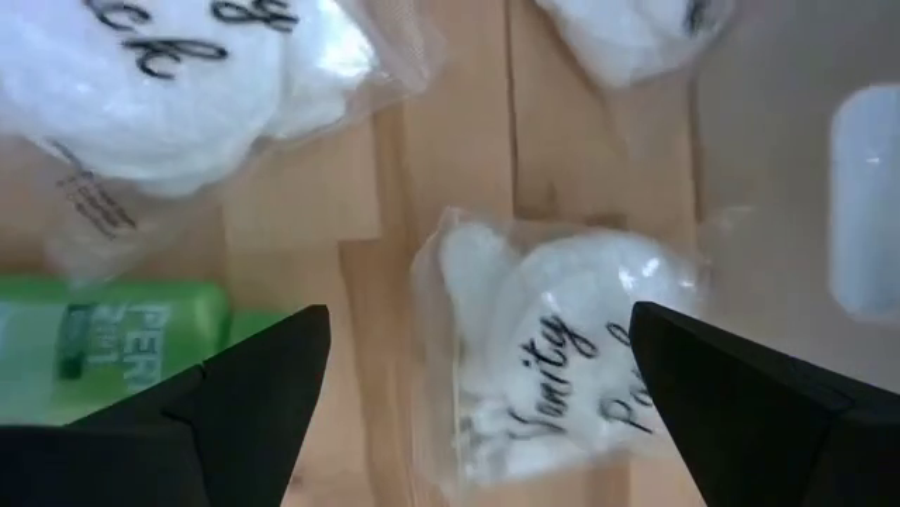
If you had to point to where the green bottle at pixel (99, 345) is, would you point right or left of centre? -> Left.
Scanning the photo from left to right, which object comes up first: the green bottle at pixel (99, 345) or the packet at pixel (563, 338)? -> The green bottle.
